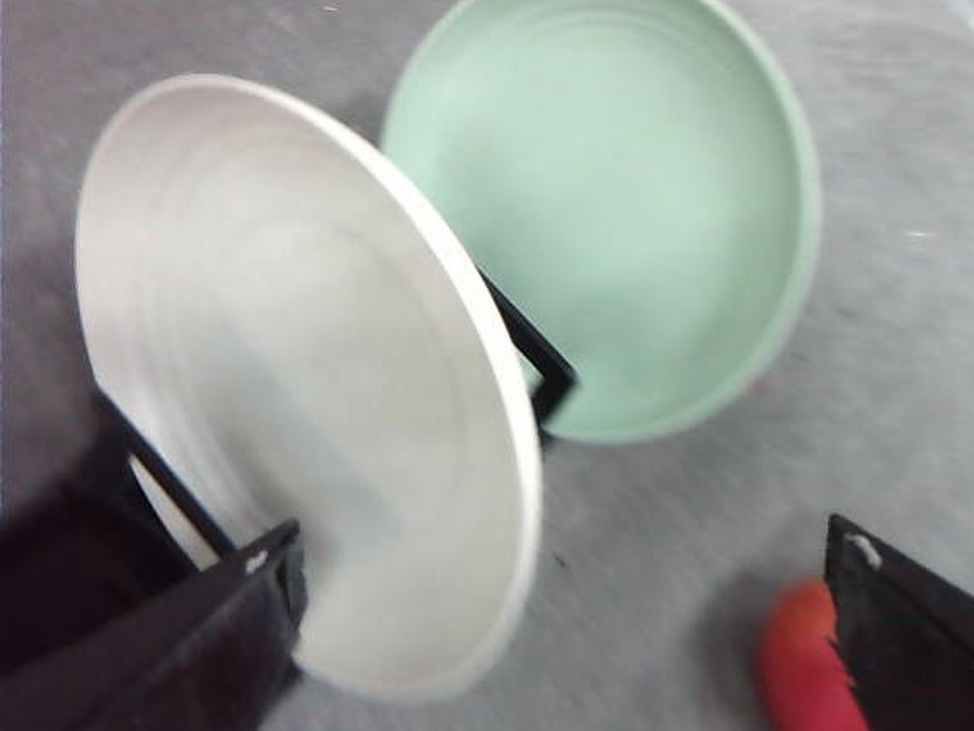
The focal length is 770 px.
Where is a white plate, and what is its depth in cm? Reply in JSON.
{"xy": [293, 326], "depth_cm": 27.6}
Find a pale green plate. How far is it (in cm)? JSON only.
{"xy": [591, 118], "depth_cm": 35.3}
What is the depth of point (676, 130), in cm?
33.7
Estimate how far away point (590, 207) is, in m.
0.362
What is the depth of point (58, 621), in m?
0.288
